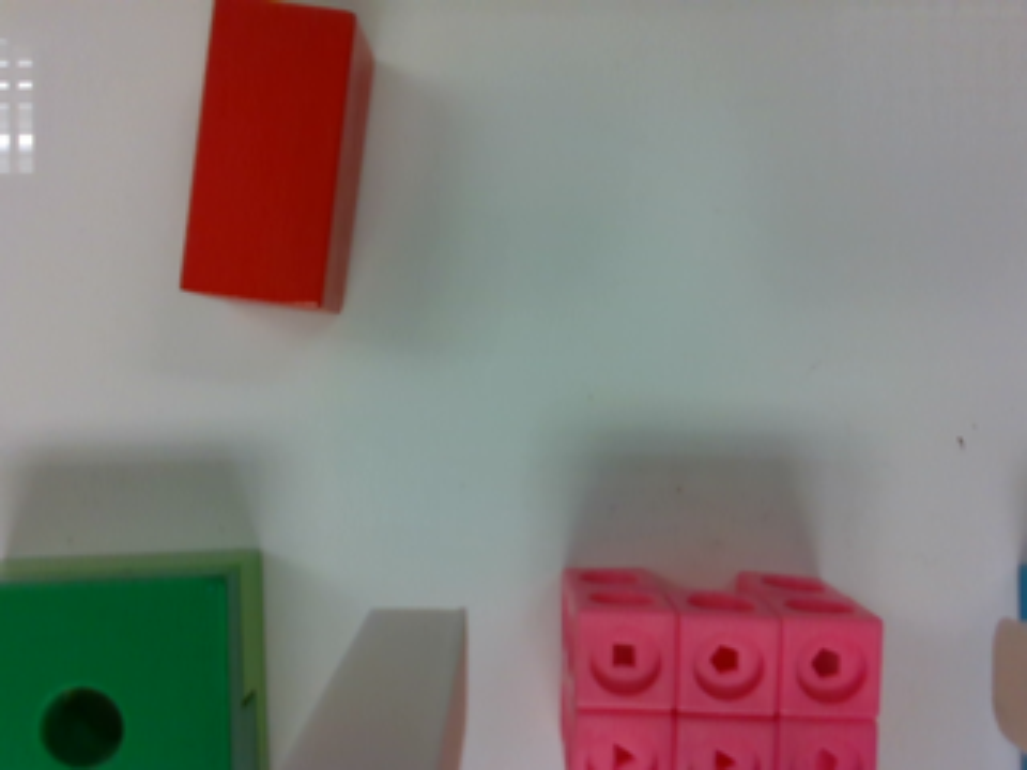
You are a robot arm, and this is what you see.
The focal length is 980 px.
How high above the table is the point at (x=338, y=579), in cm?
It's 0.0 cm up.
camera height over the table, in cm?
The camera is at 22.9 cm.
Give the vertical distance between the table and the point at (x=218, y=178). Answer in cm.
It's 2.8 cm up.
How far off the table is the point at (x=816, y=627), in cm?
It's 3.9 cm up.
